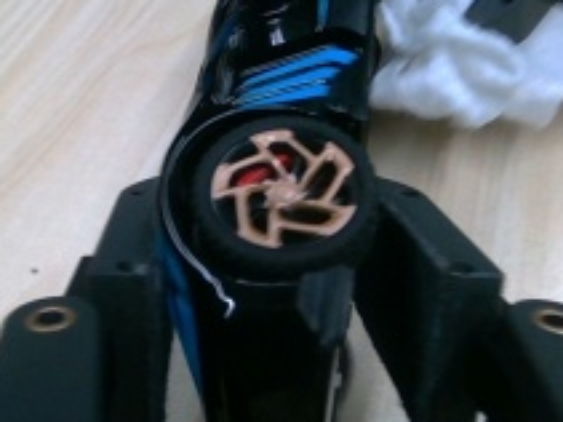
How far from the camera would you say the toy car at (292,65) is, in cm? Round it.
Looks like 9 centimetres.
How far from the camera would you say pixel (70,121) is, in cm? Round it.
Looks like 16 centimetres.
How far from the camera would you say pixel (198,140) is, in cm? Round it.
Looks like 9 centimetres.
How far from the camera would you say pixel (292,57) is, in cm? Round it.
Looks like 9 centimetres.
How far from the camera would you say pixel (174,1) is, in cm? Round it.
Looks like 19 centimetres.
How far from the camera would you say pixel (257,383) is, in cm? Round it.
Looks like 8 centimetres.
